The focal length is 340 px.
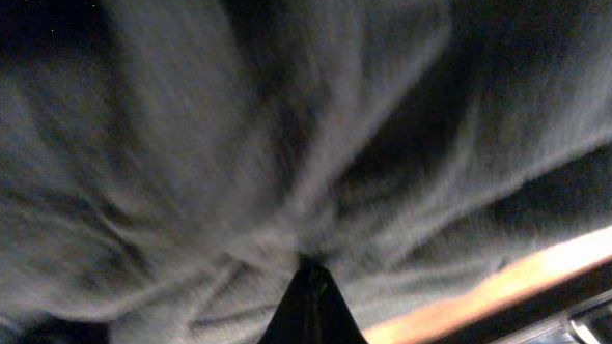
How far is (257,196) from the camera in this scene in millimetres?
78

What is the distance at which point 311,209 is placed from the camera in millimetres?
86

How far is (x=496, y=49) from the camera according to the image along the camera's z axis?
2.57 inches

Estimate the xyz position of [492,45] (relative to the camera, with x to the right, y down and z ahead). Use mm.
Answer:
(37, -25, 65)

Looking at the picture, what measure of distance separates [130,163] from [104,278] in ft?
0.123

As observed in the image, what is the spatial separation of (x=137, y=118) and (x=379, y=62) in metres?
0.045

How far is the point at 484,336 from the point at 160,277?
0.281 metres

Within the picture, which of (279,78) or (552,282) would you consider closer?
(279,78)

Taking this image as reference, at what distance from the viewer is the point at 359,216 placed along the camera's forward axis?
0.090m

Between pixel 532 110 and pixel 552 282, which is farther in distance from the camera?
pixel 552 282

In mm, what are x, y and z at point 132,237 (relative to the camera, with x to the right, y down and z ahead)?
(-40, 15, 79)

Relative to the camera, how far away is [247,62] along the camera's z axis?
0.186ft

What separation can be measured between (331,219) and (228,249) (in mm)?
28

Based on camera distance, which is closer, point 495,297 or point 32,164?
point 32,164

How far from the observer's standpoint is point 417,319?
0.232 meters

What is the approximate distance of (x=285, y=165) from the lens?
0.241 ft

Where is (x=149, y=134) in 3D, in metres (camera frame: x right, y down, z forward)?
(-0.029, -0.007, 0.063)

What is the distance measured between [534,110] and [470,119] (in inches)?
0.60

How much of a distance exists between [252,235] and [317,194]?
2.1 centimetres

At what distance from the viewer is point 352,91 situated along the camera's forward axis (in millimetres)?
64

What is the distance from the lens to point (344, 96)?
65 millimetres
